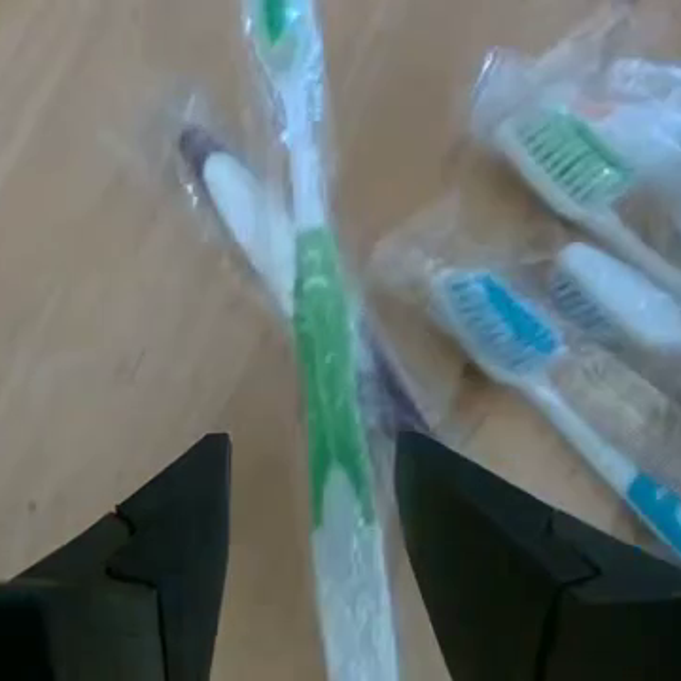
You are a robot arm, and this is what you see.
end effector lateral offset to the green toothbrush located at 271,31: Left 0.6 centimetres
forward distance from fingertips along the gripper's pointing direction to the green toothbrush located at 271,31: 7.5 centimetres
Image vertical correction to aim the jaws at the green toothbrush located at 271,31: Up
